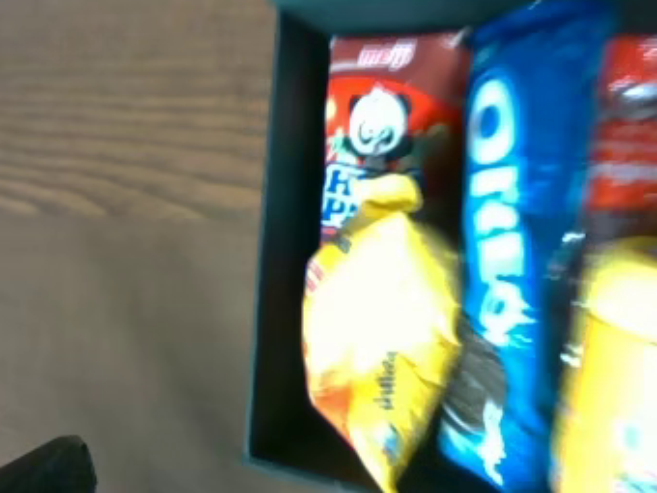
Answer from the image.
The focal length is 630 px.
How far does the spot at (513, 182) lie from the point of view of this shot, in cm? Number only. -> 20.7
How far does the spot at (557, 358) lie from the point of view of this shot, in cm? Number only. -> 21.1
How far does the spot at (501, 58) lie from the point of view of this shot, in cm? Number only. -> 21.4
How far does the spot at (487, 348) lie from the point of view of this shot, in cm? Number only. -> 21.1
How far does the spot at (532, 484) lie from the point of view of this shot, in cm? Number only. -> 21.5
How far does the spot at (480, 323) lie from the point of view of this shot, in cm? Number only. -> 21.2
